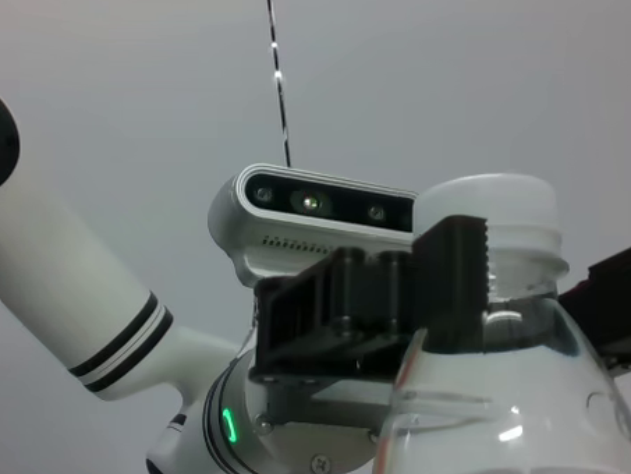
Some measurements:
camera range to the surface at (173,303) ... 79.5 centimeters.
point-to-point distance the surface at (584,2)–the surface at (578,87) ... 8.0 centimeters.
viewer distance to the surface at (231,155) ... 79.7 centimeters.
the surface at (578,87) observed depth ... 82.4 centimeters.
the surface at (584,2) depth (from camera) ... 82.1 centimeters.
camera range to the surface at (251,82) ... 79.7 centimeters.
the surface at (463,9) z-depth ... 81.2 centimeters.
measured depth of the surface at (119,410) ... 78.5 centimeters.
